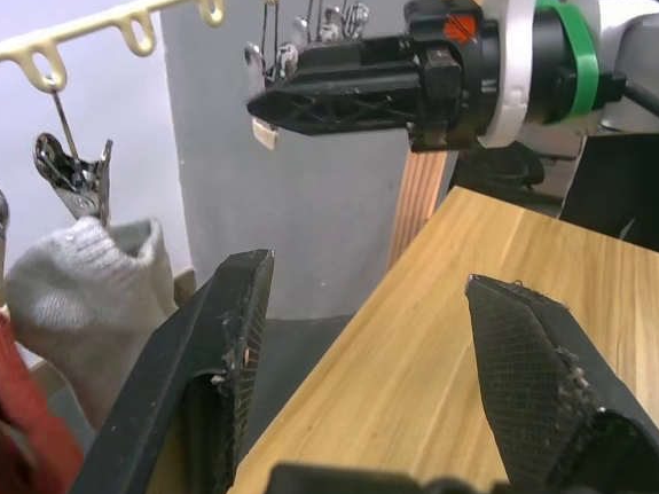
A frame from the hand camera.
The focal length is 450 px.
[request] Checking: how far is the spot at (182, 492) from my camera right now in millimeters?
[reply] 60 mm
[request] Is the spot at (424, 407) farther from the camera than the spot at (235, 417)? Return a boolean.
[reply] True
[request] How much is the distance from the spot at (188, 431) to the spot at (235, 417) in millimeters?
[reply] 7 mm
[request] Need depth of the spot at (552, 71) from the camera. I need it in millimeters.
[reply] 178 mm
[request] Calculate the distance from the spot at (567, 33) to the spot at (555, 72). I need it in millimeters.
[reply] 16 mm
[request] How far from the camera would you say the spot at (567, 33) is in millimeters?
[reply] 176 mm
